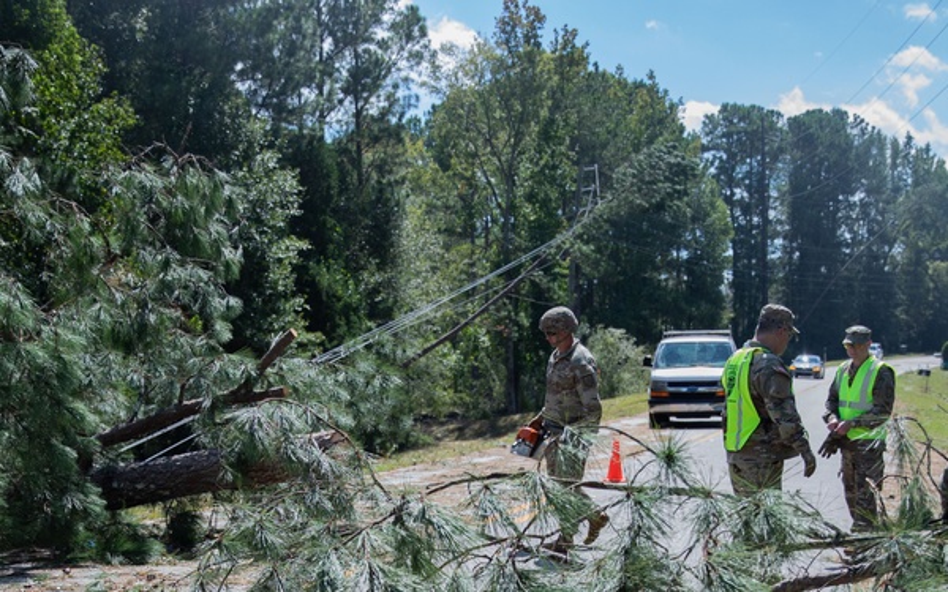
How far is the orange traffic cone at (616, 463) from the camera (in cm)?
679.7
